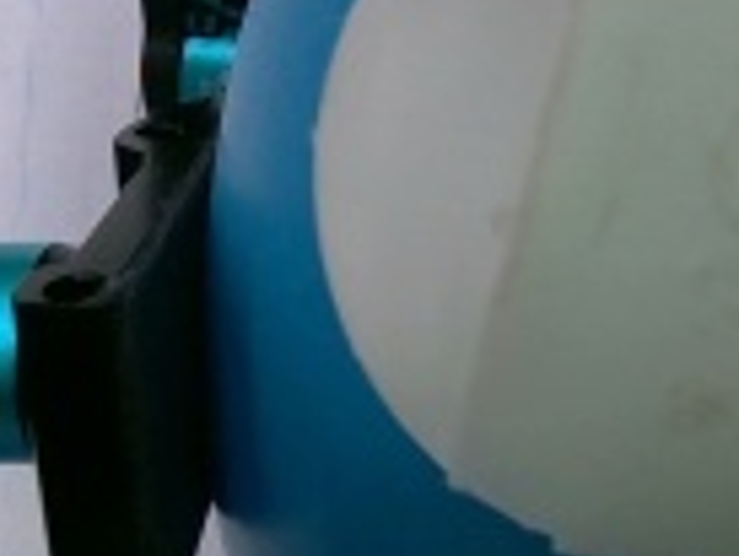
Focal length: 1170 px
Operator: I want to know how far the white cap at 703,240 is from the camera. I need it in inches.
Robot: around 2 inches
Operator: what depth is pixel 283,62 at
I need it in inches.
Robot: around 3 inches
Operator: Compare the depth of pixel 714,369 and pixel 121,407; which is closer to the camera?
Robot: pixel 714,369
